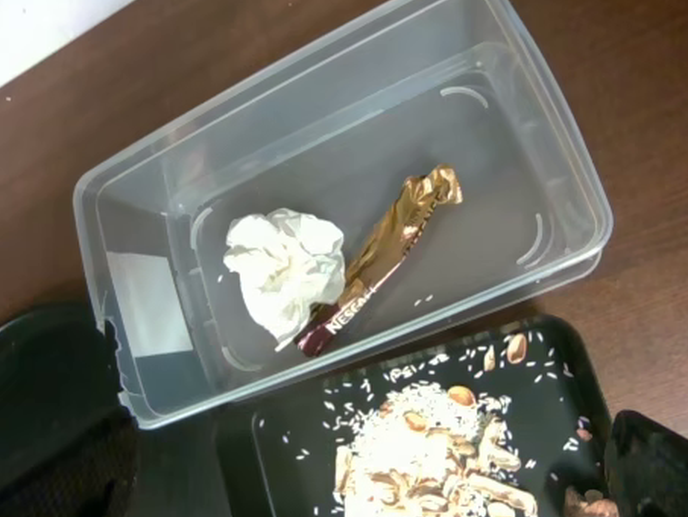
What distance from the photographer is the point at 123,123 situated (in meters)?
0.490

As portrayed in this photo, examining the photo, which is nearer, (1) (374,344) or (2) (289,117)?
(1) (374,344)

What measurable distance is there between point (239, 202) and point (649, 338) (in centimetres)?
32.9

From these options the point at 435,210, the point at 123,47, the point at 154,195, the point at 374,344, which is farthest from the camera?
the point at 123,47

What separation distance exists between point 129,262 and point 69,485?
317 mm

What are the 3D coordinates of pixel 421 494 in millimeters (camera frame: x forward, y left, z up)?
(350, -56, -169)

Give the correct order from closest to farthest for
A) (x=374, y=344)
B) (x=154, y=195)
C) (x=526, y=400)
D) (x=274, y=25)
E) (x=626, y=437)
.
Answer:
(x=626, y=437) → (x=374, y=344) → (x=526, y=400) → (x=154, y=195) → (x=274, y=25)

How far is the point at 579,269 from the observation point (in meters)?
0.332

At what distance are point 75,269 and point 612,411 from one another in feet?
1.571

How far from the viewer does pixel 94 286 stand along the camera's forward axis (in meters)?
0.342

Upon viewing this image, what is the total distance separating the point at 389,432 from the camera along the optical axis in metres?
0.365

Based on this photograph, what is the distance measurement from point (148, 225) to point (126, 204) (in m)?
0.027

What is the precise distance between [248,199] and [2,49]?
32.1 cm

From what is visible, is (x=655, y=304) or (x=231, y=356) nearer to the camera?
(x=655, y=304)

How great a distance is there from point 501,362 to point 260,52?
0.335 meters

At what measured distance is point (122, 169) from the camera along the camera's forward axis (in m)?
0.354

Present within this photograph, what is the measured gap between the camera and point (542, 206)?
1.135 feet

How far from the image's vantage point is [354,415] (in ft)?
1.236

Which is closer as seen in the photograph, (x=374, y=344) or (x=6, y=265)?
(x=374, y=344)

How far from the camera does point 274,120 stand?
373mm

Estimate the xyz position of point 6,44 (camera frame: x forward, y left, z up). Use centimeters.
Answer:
(50.7, 33.9, 21.5)

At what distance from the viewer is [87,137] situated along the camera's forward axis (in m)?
0.504

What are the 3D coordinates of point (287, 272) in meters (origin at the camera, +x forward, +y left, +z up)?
(0.353, 0.039, -0.010)
